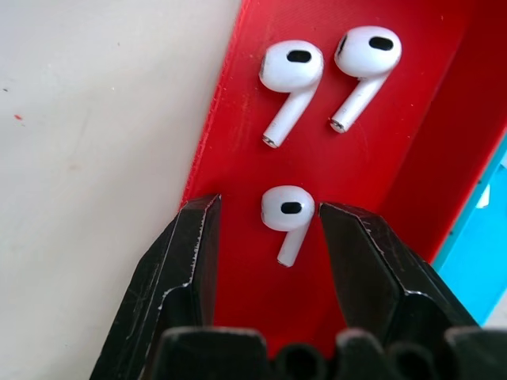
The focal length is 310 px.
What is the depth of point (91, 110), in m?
0.097
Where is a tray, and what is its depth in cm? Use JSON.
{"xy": [396, 151], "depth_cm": 10.8}
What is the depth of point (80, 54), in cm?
9.3
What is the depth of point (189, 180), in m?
0.102
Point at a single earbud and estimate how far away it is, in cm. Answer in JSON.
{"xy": [287, 218], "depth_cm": 9.9}
